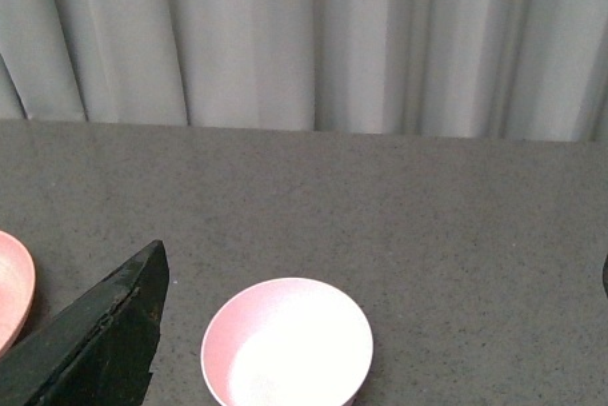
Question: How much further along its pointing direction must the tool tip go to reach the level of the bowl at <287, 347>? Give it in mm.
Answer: 206 mm ahead.

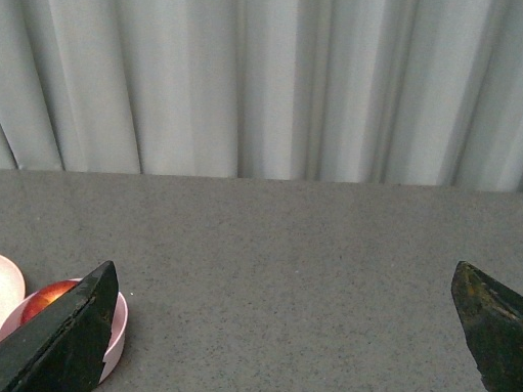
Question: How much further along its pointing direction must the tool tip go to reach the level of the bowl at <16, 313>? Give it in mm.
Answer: 204 mm ahead.

